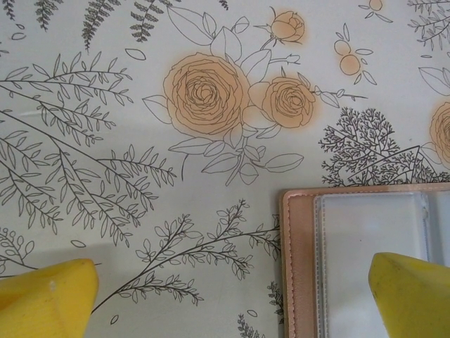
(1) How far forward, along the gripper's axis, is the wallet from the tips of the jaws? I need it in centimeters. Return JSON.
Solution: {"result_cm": 3.7}
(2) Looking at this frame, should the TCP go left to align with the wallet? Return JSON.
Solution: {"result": false}
